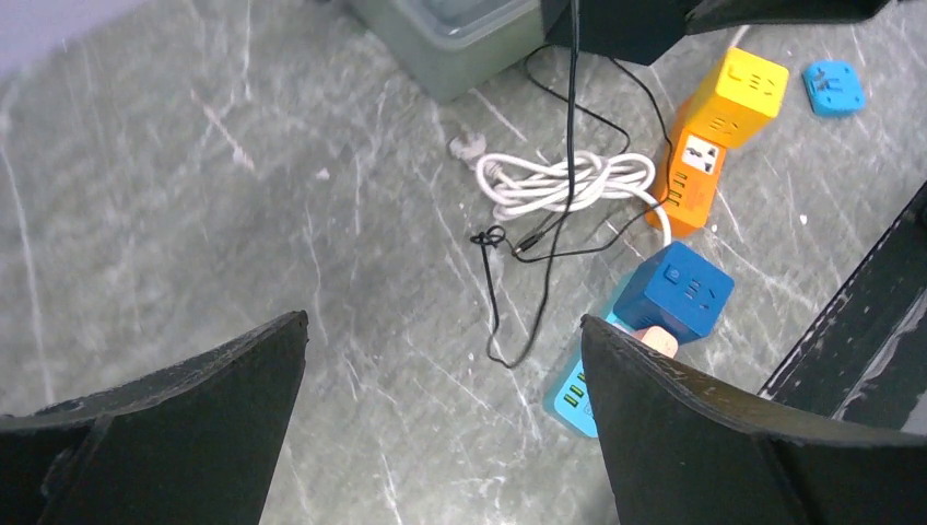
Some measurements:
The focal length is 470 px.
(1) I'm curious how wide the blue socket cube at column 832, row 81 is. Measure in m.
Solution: 0.062 m
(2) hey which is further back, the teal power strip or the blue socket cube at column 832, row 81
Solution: The blue socket cube
